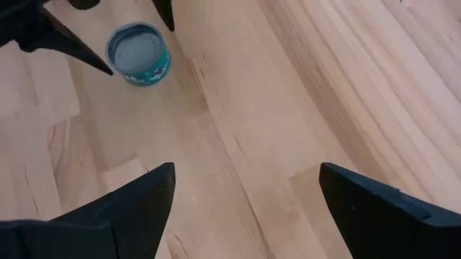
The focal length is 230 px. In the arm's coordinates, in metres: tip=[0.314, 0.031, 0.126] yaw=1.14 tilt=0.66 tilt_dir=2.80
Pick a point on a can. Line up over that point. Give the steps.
Can: at (137, 50)
Spot straight below the gripper: (247, 188)
Offset right in the image ≈ -0.119 m
Offset up in the image ≈ 0.146 m
Image right, in the arm's axes = (cos(yaw), sin(yaw)) = (cos(1.14), sin(1.14)) = (0.418, 0.909)
Image up, in the arm's axes = (-sin(yaw), cos(yaw)) = (-0.909, 0.418)
Move = offset right * image right + offset up * image up = -0.119 * (0.418, 0.909) + 0.146 * (-0.909, 0.418) = (-0.182, -0.047) m
Goal = tip + move = (0.314, 0.031) + (-0.182, -0.047) = (0.132, -0.016) m
Distance to move = sqrt((-0.182)^2 + (-0.047)^2) = 0.188 m
Lined up to begin with (within 0.02 m)? 0.188 >= 0.02, so no
